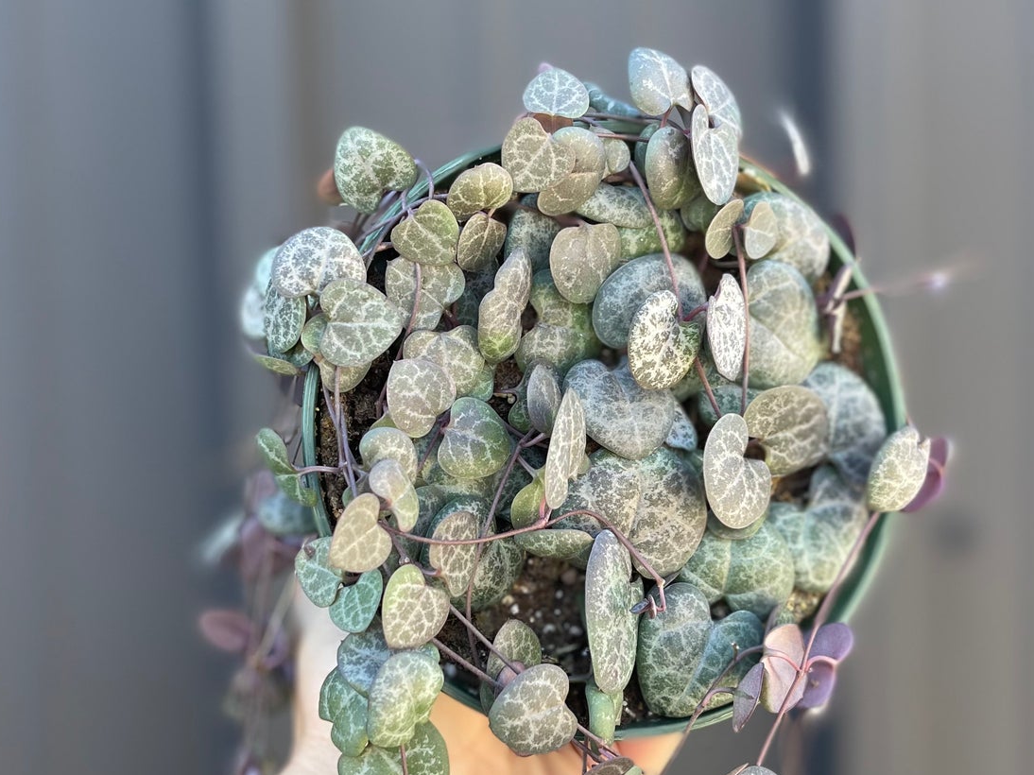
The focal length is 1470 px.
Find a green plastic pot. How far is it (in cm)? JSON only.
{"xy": [874, 377], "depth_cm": 29.0}
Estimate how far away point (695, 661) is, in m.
0.25
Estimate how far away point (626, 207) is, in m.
0.27
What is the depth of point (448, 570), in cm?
24.5
